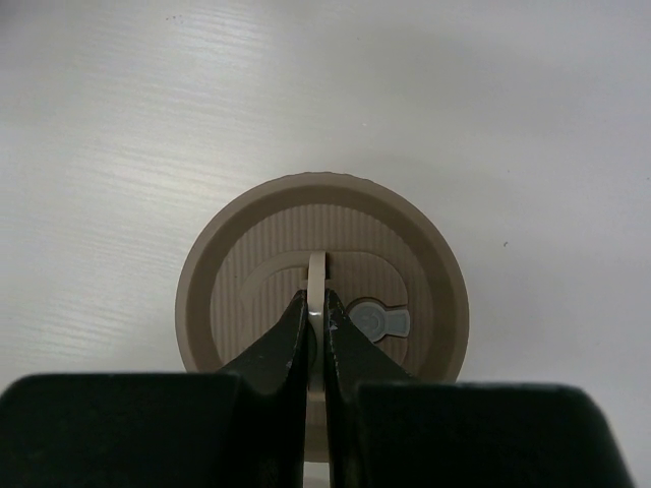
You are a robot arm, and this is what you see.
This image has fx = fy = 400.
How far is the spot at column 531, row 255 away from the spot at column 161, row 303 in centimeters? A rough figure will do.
21 centimetres
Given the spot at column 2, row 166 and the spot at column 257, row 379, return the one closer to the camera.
the spot at column 257, row 379
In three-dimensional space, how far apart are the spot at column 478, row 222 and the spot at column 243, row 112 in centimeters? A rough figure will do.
14 centimetres
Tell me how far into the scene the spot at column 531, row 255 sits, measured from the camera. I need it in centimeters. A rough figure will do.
23 centimetres
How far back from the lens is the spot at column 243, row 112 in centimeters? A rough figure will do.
22 centimetres
